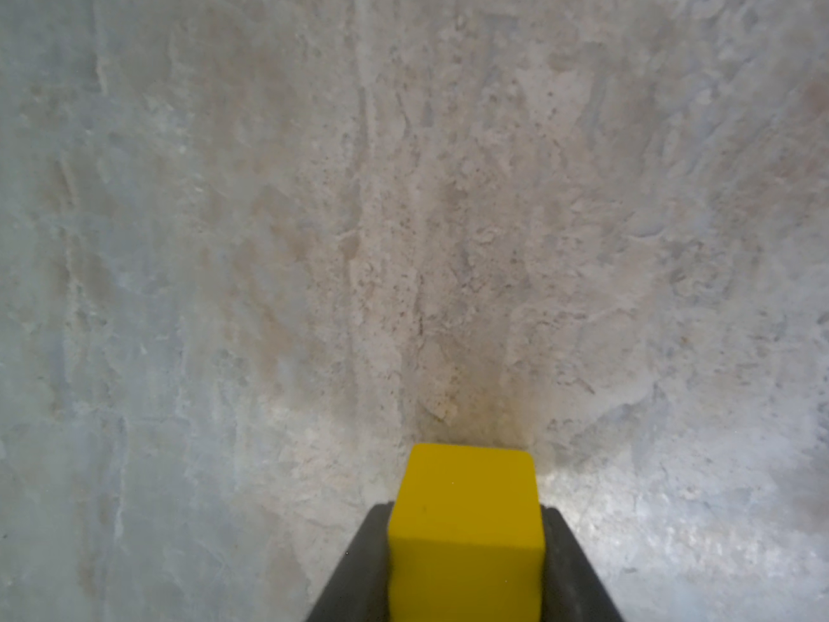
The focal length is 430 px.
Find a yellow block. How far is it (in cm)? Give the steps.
Pixel: (466, 537)
Opposite edges: (388, 540), (543, 540)
Apparent span = 543 − 388 = 155 px
Physical span ≈ 2.8 cm
Distance = focal length × physical span / apparent span = 430 × 2.8 / 155 = 7.8 cm
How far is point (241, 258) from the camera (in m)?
0.111
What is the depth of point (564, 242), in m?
0.096
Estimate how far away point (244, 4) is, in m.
0.098
